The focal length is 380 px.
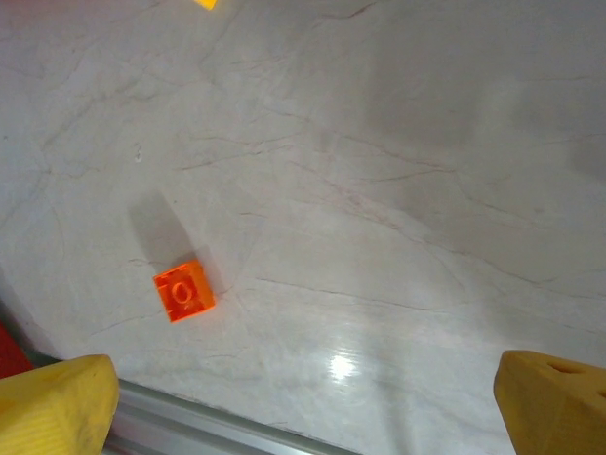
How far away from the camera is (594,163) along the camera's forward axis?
0.159m

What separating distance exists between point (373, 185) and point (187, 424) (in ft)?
0.689

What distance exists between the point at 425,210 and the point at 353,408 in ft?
0.386

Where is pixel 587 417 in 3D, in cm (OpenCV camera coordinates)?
(4.9, 3.3, 6.6)

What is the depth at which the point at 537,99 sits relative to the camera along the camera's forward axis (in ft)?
0.535

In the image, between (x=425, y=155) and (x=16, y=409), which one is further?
(x=425, y=155)

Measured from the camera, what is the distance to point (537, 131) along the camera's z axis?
16.5 cm

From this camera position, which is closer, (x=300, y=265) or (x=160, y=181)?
(x=300, y=265)

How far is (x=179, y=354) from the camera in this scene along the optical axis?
0.846 feet

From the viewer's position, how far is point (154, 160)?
0.801 ft

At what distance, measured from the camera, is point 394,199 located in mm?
191

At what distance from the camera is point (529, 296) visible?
174 mm

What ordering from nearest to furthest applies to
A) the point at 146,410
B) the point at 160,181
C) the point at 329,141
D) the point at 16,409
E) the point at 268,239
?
the point at 16,409 → the point at 329,141 → the point at 268,239 → the point at 160,181 → the point at 146,410

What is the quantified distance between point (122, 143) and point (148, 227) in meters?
0.058

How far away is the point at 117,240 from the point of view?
0.871 feet

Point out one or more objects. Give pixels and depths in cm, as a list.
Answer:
- small orange brick (183, 291): 23.5 cm

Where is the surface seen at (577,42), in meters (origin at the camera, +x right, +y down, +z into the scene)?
(0.111, -0.075, 0.156)

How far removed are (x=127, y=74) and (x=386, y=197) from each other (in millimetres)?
183
